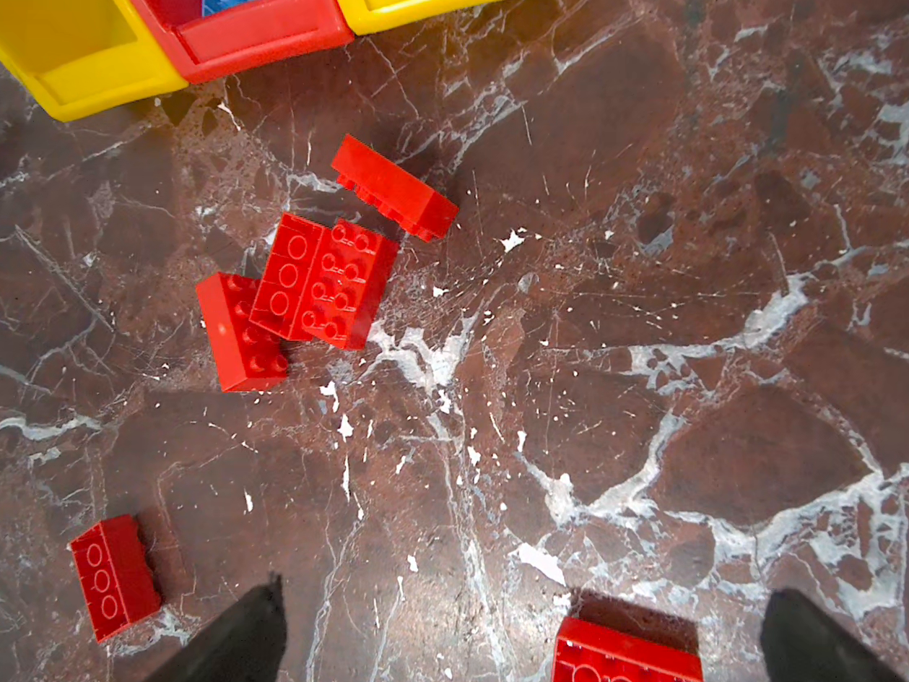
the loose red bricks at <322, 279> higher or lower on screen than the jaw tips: higher
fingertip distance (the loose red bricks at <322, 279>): 9 inches
